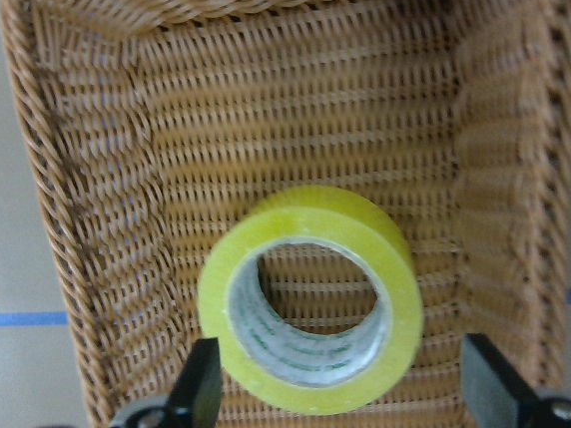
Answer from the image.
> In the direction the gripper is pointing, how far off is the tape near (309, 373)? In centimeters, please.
8.1 cm
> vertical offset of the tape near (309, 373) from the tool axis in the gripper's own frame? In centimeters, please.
4.9 cm down
